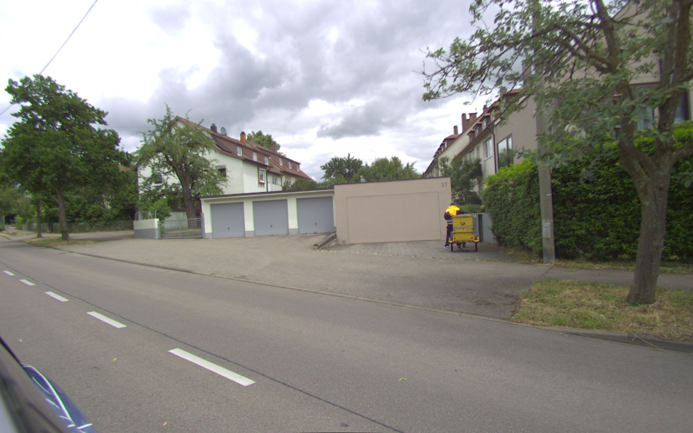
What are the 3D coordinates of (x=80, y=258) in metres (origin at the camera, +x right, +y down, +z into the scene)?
(-11.81, 1.92, 16.32)

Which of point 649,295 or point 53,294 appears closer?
point 649,295

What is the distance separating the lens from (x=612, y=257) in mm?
8575

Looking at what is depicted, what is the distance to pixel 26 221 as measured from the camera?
67.1m

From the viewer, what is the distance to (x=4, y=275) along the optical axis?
1161cm

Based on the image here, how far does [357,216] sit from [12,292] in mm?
13693

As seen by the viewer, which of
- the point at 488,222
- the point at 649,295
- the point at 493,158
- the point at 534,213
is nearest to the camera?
the point at 649,295

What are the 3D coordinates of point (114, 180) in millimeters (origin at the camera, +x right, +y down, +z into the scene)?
(-14679, -2172, 23316)

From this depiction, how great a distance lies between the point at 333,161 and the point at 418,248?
28.8 m

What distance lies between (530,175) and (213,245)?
1476cm

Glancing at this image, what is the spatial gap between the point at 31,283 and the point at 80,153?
615 inches

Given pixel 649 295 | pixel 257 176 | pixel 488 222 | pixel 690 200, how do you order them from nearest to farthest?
pixel 649 295, pixel 690 200, pixel 488 222, pixel 257 176

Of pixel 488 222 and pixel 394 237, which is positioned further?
pixel 394 237

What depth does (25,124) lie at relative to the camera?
22.1 metres

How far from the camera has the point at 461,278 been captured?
310 inches

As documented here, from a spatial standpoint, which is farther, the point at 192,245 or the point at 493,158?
the point at 493,158

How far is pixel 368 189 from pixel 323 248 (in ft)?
17.4

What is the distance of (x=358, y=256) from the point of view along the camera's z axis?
11920 mm

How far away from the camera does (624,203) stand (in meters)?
8.09

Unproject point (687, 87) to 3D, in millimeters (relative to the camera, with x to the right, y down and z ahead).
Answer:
(3785, -1357, 3933)

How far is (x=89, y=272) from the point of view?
11.6 m

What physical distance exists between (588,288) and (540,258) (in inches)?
139

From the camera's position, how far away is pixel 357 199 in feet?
62.3
